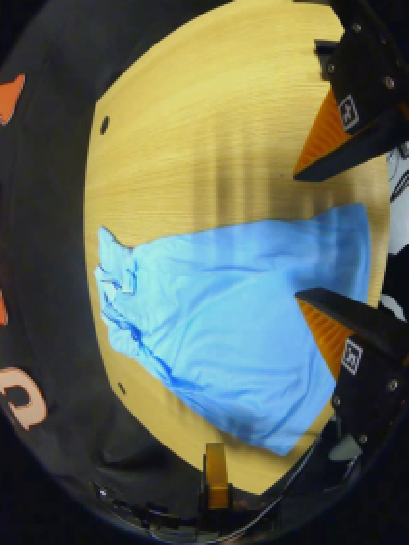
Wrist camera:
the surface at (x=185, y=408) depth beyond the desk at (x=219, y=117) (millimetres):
163
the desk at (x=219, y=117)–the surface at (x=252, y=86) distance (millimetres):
60
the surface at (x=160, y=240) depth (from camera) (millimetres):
286
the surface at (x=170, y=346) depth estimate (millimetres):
321
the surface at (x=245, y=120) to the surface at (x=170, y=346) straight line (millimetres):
335
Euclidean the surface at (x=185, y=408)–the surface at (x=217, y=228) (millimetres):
354
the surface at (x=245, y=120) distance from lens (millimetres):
174
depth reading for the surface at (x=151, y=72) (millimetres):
242
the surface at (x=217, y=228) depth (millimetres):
227
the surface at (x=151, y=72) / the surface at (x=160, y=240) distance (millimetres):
325
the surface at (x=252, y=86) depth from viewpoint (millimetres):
155
